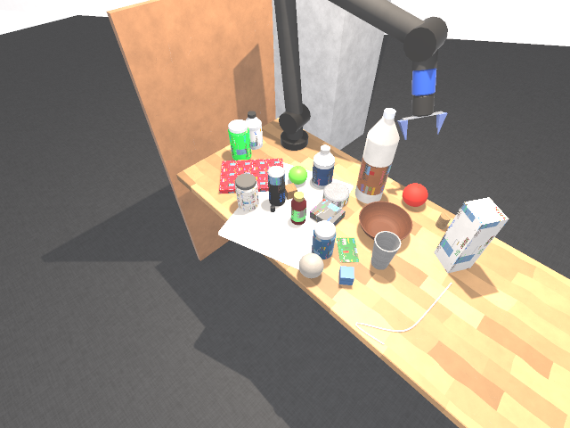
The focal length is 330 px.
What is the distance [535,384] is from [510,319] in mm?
147

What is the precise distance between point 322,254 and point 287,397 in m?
0.68

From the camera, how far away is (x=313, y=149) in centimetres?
125.4

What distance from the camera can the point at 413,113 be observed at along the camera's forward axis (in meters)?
0.92

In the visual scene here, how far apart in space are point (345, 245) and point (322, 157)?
0.941 feet

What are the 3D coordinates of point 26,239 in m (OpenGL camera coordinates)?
(-1.372, -0.135, -1.731)

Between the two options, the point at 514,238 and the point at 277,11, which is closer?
the point at 277,11

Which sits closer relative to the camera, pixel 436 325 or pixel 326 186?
pixel 436 325

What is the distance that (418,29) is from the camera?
799 millimetres

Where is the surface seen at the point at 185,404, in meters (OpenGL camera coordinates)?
(-0.371, -0.710, -1.219)

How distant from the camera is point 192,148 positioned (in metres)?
1.21

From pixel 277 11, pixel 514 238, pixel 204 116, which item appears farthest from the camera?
pixel 514 238

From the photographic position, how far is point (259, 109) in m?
1.35

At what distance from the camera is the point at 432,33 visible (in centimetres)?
78.6

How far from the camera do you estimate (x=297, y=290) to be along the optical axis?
5.003 ft

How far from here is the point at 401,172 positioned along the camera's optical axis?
2.06 m

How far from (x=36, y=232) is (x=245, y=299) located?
1.22 metres
